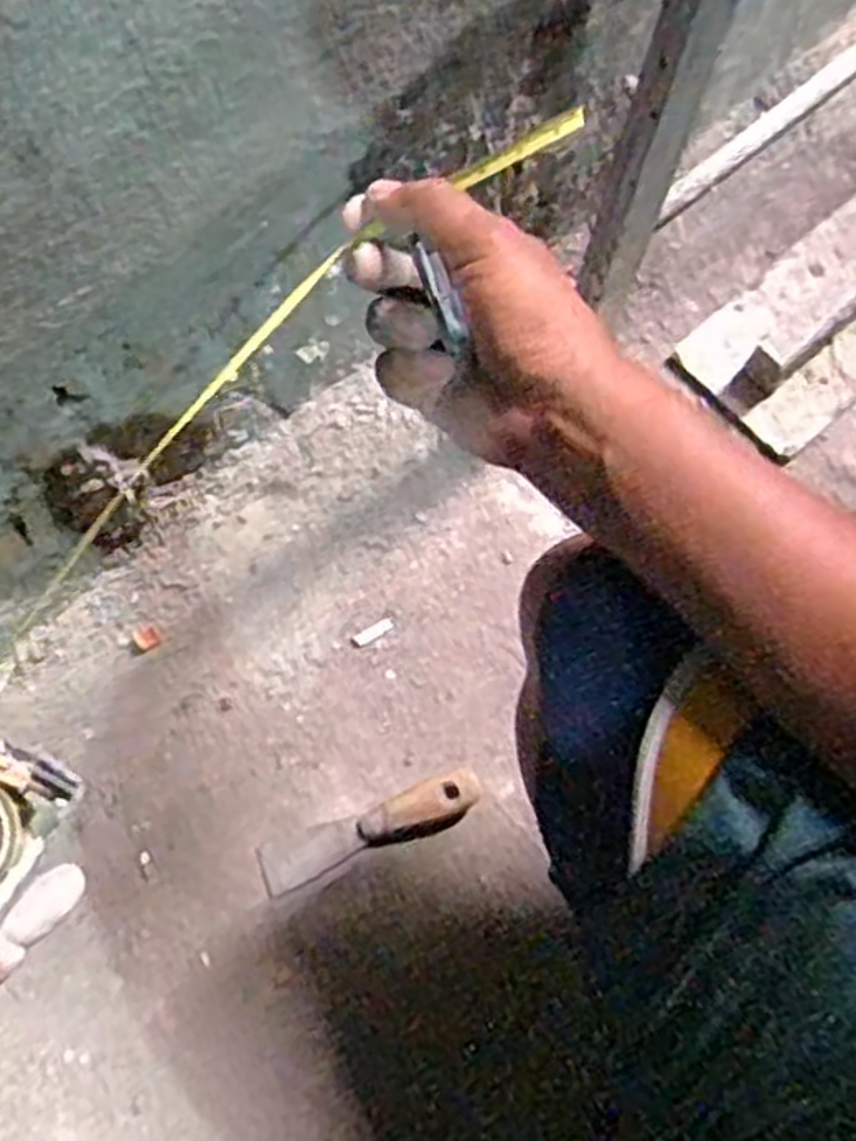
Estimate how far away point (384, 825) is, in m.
0.726
